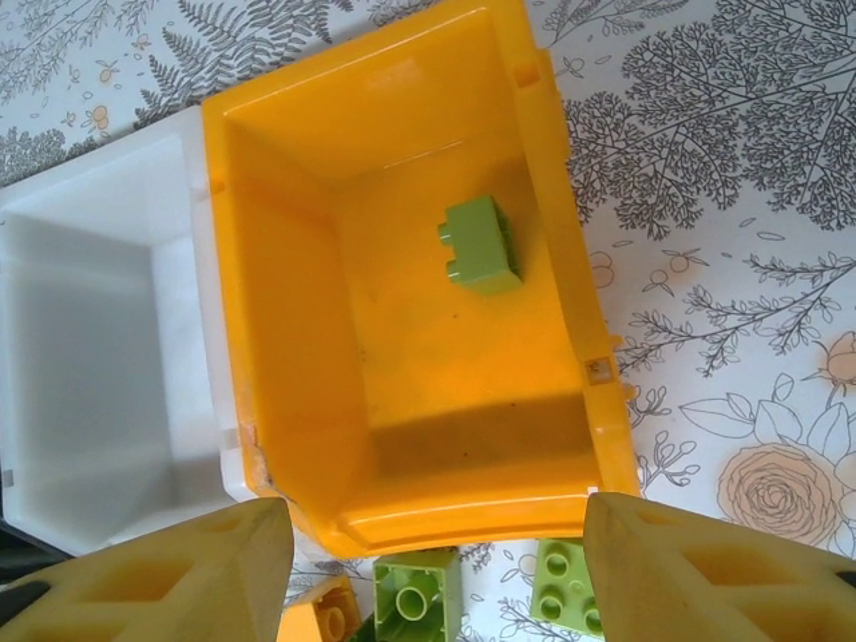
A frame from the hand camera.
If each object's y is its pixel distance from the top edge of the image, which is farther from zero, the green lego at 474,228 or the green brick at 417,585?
The green brick

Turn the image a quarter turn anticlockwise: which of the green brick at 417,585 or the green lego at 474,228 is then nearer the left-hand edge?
The green lego

